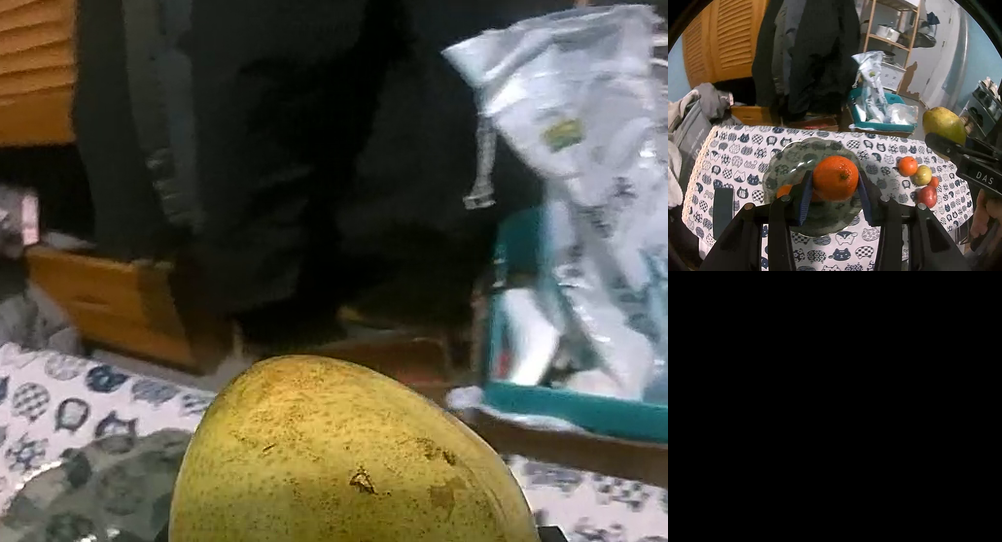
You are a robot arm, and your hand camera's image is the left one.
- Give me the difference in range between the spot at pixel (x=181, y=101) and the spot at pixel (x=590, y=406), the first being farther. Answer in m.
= 0.104
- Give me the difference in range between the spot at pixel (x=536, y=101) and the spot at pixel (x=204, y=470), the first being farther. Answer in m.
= 0.352
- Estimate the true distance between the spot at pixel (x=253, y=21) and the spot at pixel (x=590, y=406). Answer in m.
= 0.419
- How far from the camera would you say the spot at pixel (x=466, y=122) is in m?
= 0.531
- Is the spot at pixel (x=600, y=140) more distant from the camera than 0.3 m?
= Yes.
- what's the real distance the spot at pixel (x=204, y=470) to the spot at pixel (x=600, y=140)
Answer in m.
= 0.521
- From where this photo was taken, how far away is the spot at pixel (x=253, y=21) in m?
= 0.469
